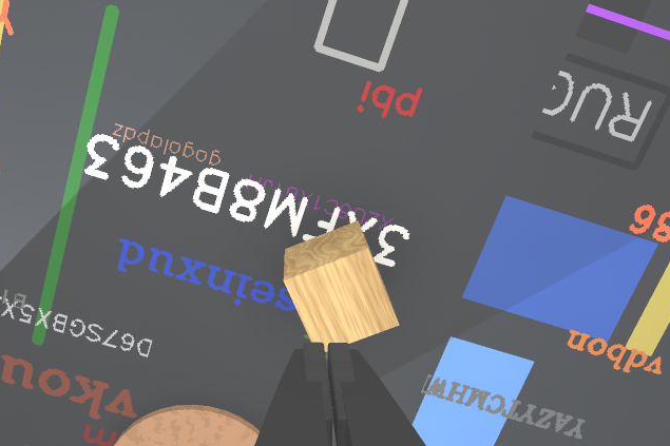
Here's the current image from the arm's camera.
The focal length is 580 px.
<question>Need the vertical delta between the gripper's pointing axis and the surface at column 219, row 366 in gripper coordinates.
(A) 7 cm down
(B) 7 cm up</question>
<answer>(A) 7 cm down</answer>
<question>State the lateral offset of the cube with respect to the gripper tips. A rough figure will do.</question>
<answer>1 cm to the right</answer>
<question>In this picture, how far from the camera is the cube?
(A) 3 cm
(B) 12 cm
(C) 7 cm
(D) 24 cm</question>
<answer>(D) 24 cm</answer>
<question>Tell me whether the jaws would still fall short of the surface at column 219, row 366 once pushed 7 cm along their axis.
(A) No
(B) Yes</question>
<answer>(B) Yes</answer>
